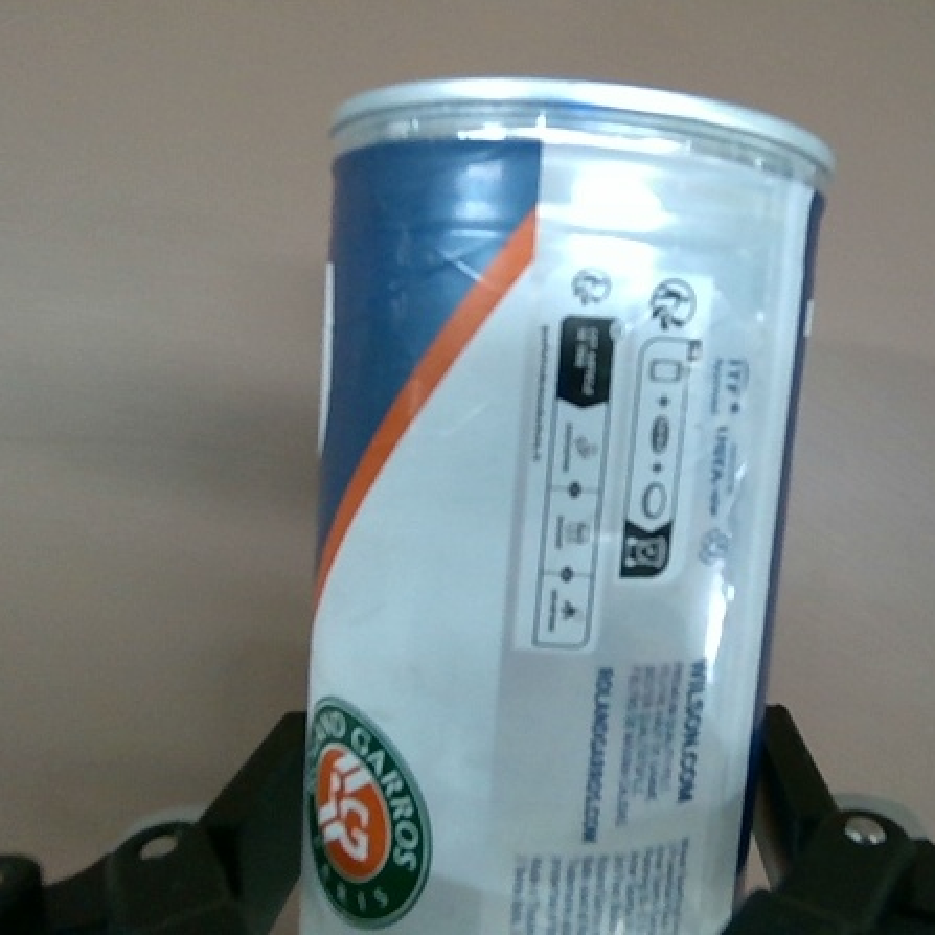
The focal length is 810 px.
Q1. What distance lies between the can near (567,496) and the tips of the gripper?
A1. Approx. 8.6 centimeters

